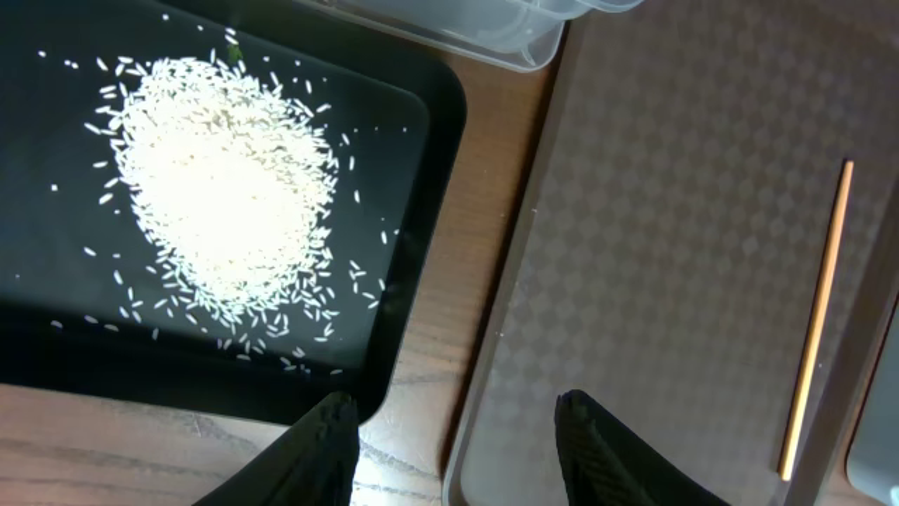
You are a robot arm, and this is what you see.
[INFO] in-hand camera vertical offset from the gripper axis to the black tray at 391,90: Up by 4.3 cm.
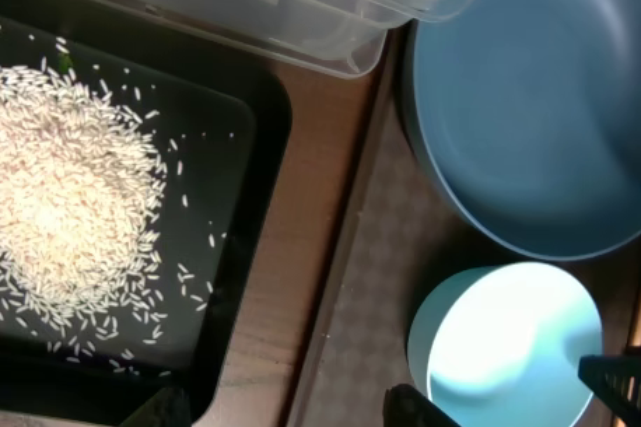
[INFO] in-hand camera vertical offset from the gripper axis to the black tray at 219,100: Up by 3.6 cm.
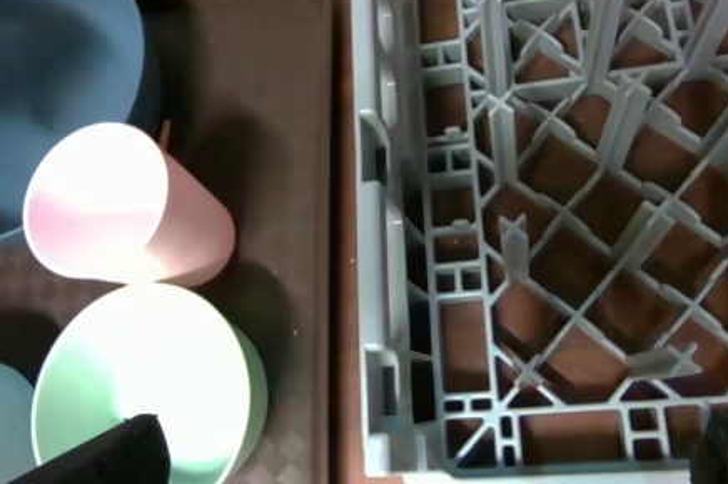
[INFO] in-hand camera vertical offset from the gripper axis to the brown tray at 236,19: Up by 6.9 cm.
